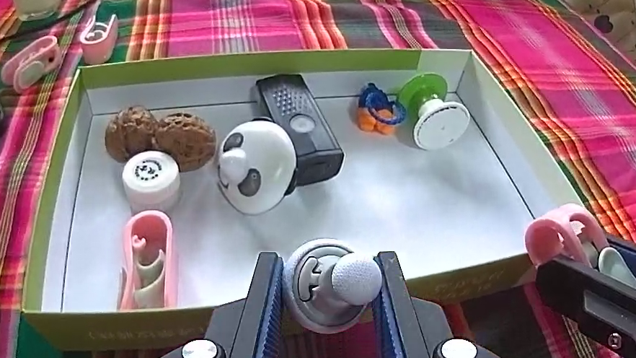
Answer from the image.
If the column index for the white cap at 151,179 were accidentally copied from the black remote, would it be too small or too large, with columns numbered left to right? Too large.
Would turning the camera to the right make the plaid cloth at 543,38 drift toward the edge of the frame? No.
Is the white cap at 151,179's pixel column index in the image higher than the black remote's? No.
